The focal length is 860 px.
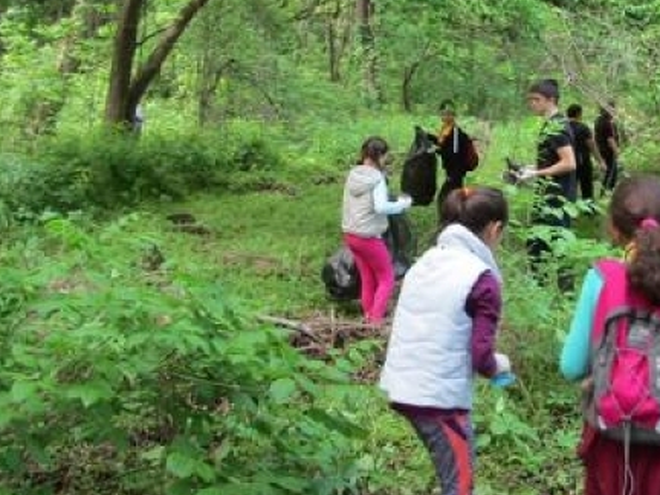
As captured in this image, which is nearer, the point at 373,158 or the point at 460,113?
the point at 373,158

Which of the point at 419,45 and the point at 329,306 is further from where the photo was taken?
the point at 419,45

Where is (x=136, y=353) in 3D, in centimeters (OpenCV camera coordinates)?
(-64, 35, 301)

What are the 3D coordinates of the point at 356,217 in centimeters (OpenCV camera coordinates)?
(19, -21, 609)

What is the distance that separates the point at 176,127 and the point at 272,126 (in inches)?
79.1

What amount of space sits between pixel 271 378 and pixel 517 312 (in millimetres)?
2658

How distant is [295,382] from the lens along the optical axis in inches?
114

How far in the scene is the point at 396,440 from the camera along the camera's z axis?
459cm

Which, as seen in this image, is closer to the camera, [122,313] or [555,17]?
[122,313]

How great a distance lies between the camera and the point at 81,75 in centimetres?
1743

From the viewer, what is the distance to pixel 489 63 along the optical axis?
44.3ft

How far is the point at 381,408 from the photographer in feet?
16.1

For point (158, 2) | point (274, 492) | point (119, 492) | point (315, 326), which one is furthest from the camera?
point (158, 2)

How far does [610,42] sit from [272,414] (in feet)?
18.7

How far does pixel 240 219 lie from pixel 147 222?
4.30 feet

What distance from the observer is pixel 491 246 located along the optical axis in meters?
3.31

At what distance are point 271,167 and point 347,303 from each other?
23.8 feet

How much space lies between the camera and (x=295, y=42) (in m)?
16.7

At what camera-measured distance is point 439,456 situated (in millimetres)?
3232

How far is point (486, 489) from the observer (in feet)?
13.2

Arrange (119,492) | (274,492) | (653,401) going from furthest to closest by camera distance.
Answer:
(119,492) > (274,492) > (653,401)

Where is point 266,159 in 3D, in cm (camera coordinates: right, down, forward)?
(-101, -143, 1404)

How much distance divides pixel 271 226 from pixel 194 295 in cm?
737
